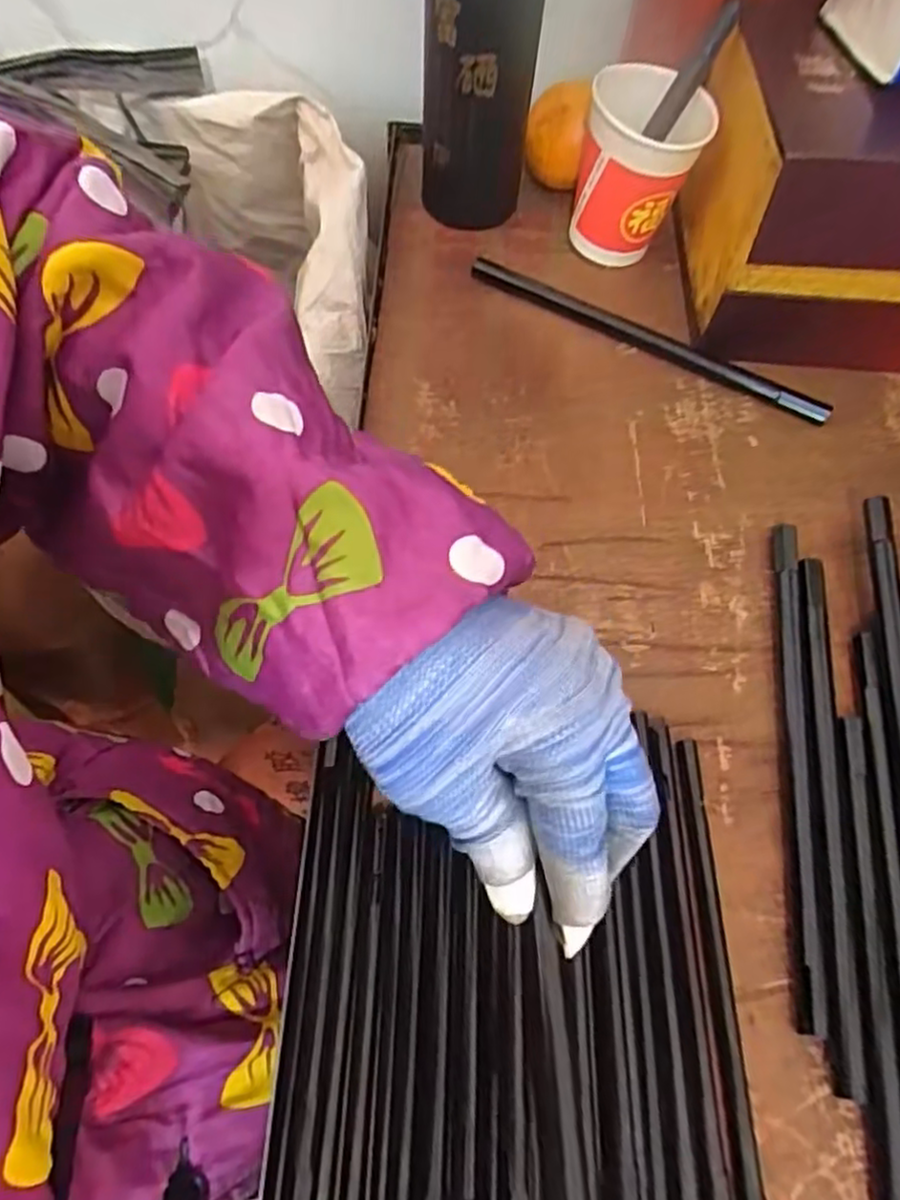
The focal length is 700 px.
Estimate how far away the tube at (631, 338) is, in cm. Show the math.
Endpoints: (472, 264), (831, 418)
Physical span ≈ 23.6 cm
Apparent span = √((831 - 472)² + (418 - 264)²) = 391 px
Distance from the camera = focal length · physical span / apparent span = 700 · 23.6 / 391 = 42.3 cm
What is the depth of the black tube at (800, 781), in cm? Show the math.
Endpoints: (787, 526), (813, 1033)
Physical span ≈ 23.0 cm
Apparent span = √((813 - 787)² + (1033 - 526)²) = 508 px
Distance from the camera = focal length · physical span / apparent span = 700 · 23.0 / 508 = 31.7 cm
